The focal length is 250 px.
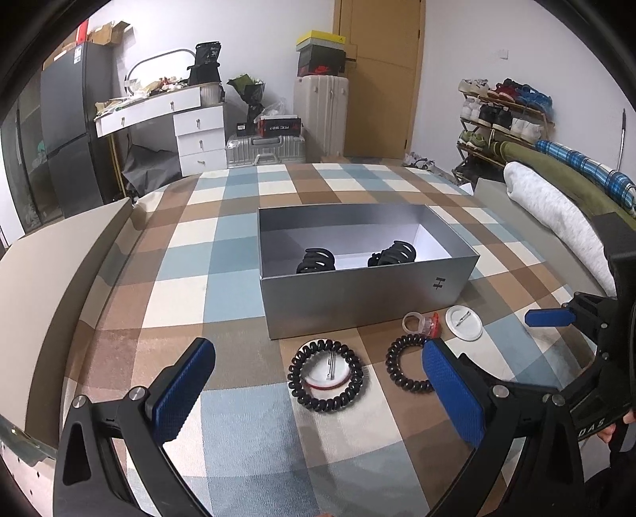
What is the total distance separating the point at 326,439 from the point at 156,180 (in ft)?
6.093

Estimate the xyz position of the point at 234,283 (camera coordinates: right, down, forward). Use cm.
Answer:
(-8.1, 1.1, 22.8)

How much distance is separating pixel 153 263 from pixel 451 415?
1.009 feet

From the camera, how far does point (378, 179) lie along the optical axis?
482mm

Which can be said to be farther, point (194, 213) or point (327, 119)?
point (327, 119)

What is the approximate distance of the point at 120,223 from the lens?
0.255m

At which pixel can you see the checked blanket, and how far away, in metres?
(179, 255), 0.257 metres

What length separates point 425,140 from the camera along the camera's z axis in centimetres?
192.4

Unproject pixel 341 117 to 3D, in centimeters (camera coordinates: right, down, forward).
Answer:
(15.6, -104.6, 141.5)

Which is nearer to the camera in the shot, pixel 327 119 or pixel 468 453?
pixel 468 453

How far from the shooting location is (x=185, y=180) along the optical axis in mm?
431

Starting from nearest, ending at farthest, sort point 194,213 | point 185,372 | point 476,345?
point 185,372, point 476,345, point 194,213

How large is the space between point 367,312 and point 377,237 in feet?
0.342

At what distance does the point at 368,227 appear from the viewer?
0.250 metres

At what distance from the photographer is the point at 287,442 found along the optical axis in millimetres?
124

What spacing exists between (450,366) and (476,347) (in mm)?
141

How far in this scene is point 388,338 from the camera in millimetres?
190

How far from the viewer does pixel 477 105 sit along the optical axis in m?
1.027
